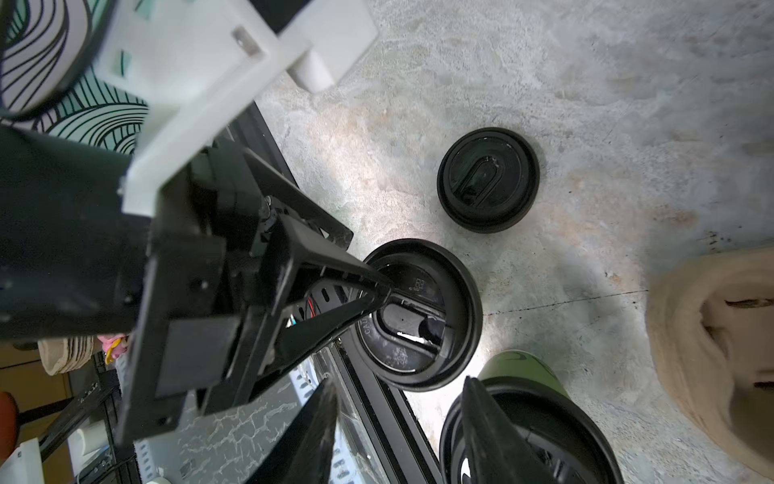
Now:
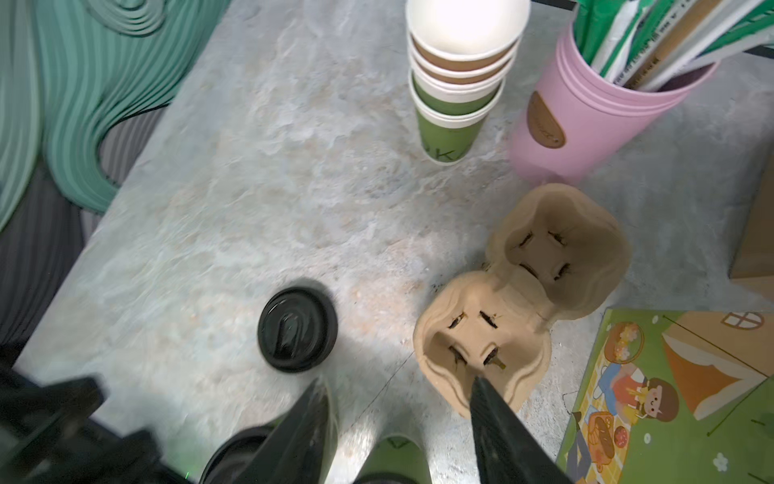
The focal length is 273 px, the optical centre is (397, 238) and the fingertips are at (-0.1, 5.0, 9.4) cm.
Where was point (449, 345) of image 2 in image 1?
[709, 324]
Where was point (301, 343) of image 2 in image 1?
[489, 198]
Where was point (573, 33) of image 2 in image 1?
out of view
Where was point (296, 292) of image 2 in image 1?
[509, 137]
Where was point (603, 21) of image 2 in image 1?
out of view
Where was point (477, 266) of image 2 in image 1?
out of view
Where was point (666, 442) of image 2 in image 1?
out of view
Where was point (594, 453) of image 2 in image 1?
out of view
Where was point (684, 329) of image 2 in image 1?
out of view
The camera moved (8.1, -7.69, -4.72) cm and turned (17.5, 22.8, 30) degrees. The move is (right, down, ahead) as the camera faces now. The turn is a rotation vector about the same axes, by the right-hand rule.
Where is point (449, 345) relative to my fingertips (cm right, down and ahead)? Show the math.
Match in image 1: (709, 324)
Lens distortion: small
Without the rotation = (709, 324) rotated by (-17.5, -22.8, -30) degrees = (559, 270)
Parallax in x = 559 − 449 = 110 px
Pixels from centre = 559 − 397 = 162 px
Depth = (focal length × move right − pixels from centre × move ahead) / parallax = (273 × 8.1 − 162 × (-4.72)) / 110 = (2211.3 − (-764.64)) / 110 = 2975.94 / 110 = 27.1 cm
Right of the camera ≈ 5.1 cm
Down from the camera ≈ 10.0 cm
Offset = (right, down, depth) − fingertips = (5.1, 10.0, 27.1) − (-0.1, 5.0, 9.4) = (5.2, 5.0, 17.7) cm
Between the fingers? no
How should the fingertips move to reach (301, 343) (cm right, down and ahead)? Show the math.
Match in image 1: (489, 198)
Lens distortion: small, but non-square pixels can throw off triangulation
Depth ≈ 29.2 cm
Right of the camera ≈ -10.3 cm
Down from the camera ≈ 10.5 cm
Offset = (right, down, depth) − fingertips = (-10.3, 10.5, 29.2) − (-0.1, 5.0, 9.4) = (-10.2, 5.5, 19.8) cm
Between the fingers? no
